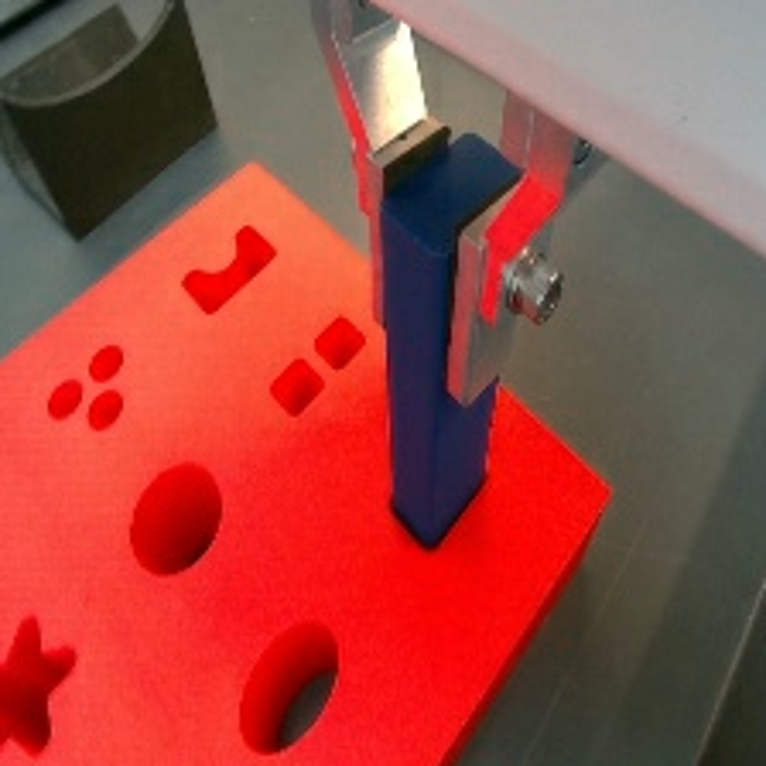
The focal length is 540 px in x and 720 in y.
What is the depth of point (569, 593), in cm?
24.0
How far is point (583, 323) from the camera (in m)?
0.303
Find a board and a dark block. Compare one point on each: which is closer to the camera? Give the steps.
Board: at (494, 565), depth ≈ 19.7 cm
Dark block: at (97, 124), depth ≈ 32.8 cm
Comparison: 19.7 < 32.8
Closer to the camera: board
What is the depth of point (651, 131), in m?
0.068
